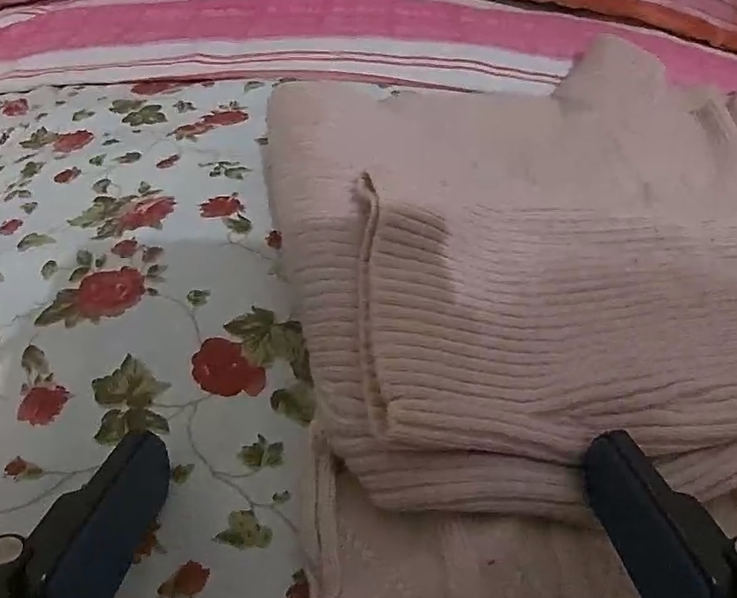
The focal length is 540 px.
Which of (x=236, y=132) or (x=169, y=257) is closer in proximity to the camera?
(x=169, y=257)

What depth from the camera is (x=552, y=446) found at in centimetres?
9.8

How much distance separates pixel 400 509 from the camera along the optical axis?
97mm

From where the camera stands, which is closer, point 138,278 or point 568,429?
point 568,429

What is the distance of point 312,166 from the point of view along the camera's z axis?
144 mm

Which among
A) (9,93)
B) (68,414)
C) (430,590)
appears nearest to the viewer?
(430,590)

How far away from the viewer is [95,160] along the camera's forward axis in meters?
0.20

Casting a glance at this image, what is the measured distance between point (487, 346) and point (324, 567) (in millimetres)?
55

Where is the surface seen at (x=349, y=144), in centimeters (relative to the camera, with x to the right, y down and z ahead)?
(-0.6, -4.4, 15.0)

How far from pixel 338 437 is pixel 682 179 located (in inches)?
7.02

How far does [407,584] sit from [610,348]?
0.07 m

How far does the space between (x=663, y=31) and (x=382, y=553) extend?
14.65 inches

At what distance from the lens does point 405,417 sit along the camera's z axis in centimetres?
9.7

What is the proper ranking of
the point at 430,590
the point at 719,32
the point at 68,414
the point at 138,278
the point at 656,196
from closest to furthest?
1. the point at 430,590
2. the point at 68,414
3. the point at 138,278
4. the point at 656,196
5. the point at 719,32

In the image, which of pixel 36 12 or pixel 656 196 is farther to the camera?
pixel 36 12

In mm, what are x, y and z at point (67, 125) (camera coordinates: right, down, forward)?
(-143, -81, 217)

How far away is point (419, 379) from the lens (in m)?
0.10

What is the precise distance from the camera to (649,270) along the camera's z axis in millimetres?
123

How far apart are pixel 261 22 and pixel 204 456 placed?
261 mm

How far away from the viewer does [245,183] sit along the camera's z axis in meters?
0.19

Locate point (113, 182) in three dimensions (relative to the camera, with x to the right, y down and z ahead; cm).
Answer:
(-9.6, -4.4, 18.5)

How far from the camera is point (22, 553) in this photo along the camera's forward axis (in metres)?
0.06

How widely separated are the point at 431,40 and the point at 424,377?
0.753 ft
